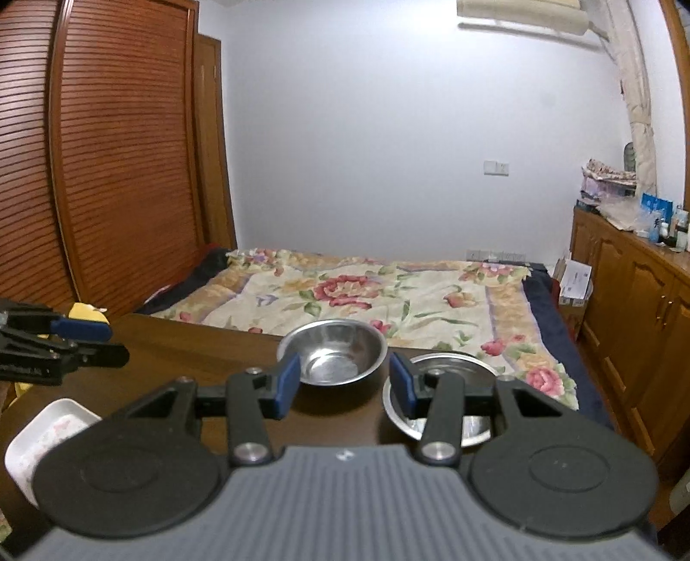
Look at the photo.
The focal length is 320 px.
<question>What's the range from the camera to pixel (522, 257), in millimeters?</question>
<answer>1925 mm</answer>
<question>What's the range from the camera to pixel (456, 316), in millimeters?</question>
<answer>988 mm</answer>
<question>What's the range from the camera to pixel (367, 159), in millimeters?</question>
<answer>1962 mm</answer>
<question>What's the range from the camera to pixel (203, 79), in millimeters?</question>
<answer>1737 mm</answer>
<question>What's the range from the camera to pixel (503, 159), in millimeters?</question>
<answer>1725 mm</answer>
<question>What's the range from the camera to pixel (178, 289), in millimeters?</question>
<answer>1148 mm</answer>
